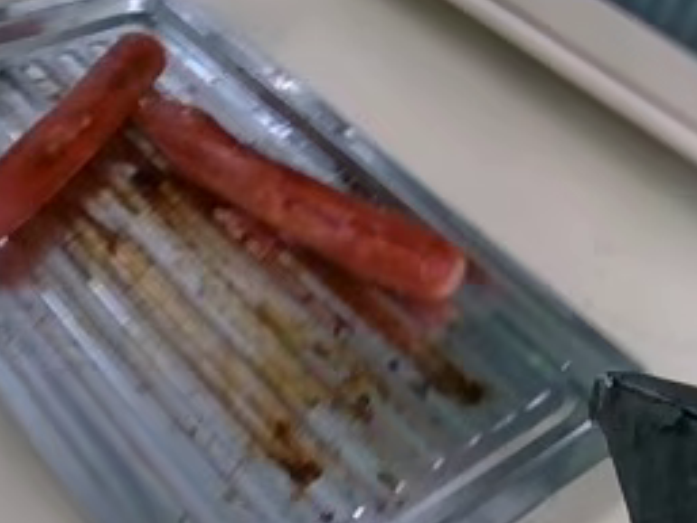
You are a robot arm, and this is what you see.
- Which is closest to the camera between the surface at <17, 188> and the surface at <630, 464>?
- the surface at <630, 464>
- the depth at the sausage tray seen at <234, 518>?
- ~236 millimetres
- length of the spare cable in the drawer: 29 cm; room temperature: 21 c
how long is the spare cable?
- 29 cm
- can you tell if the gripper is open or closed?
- not really, only one dark tip is visible
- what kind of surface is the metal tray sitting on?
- a plain cream or off-white surface
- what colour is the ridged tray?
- the ridged tray is a shiny silver colour.
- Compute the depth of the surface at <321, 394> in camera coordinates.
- ~265 millimetres
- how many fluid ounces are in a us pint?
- there are 16 us fluid ounces in a us pint.
